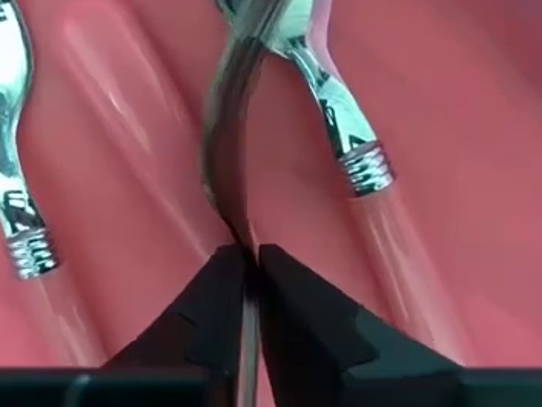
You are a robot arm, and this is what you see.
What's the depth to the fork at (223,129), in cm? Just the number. 10.7
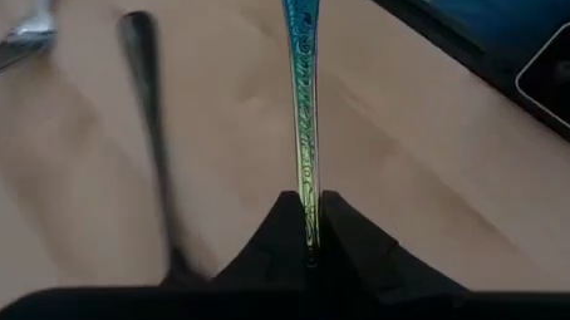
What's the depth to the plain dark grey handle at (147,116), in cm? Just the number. 19.4
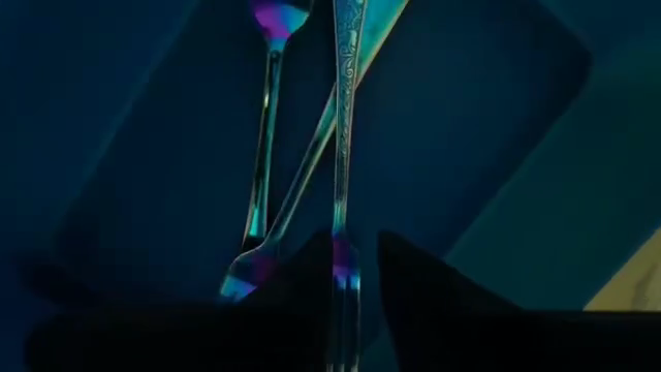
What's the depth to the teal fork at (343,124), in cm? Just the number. 15.0
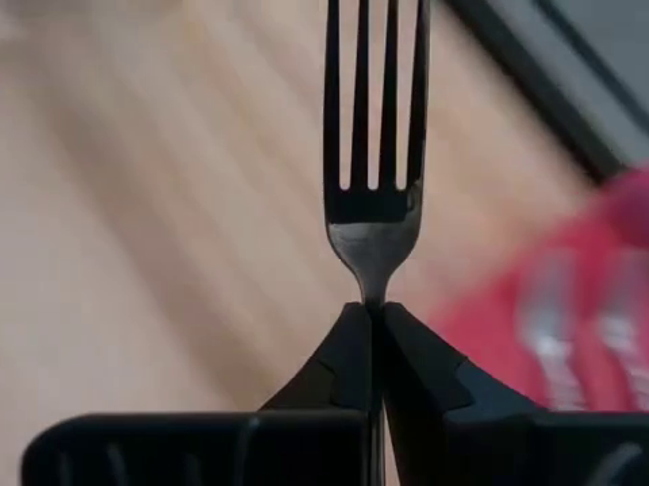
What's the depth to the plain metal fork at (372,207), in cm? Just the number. 10.3
